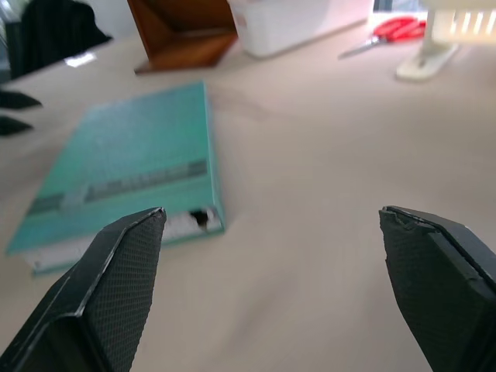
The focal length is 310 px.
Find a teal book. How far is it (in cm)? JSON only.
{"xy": [125, 163], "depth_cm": 26.8}
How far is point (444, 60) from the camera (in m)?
0.328
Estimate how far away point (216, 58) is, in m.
0.474
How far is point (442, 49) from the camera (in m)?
0.339
